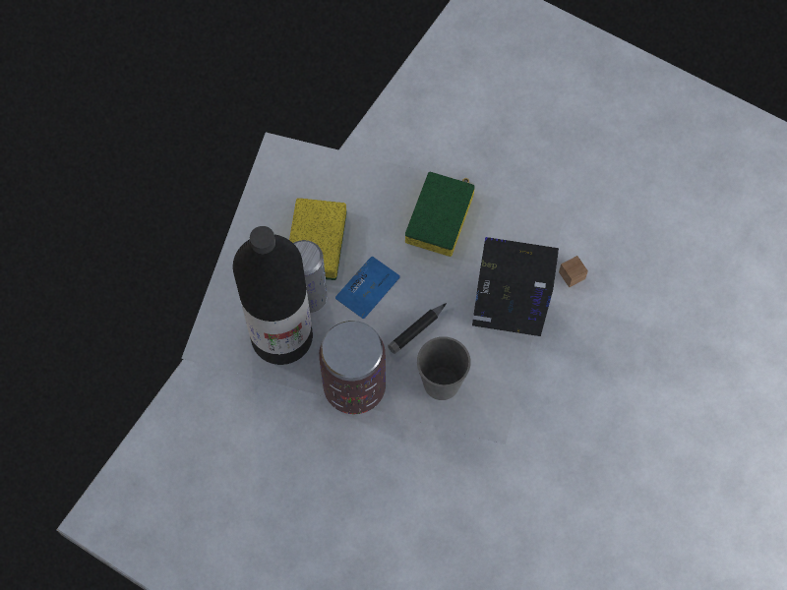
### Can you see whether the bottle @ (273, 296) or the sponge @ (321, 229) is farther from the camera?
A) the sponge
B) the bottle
A) the sponge

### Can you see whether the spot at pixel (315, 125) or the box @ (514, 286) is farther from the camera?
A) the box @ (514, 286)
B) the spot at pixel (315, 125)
B) the spot at pixel (315, 125)

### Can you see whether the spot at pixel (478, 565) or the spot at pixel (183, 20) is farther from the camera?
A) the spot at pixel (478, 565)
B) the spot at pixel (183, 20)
B) the spot at pixel (183, 20)

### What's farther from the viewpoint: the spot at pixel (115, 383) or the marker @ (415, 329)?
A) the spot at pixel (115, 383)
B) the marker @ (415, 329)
A) the spot at pixel (115, 383)

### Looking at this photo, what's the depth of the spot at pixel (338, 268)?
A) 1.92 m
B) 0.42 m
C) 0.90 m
A) 1.92 m

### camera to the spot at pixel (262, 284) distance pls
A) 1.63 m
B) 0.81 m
A) 1.63 m

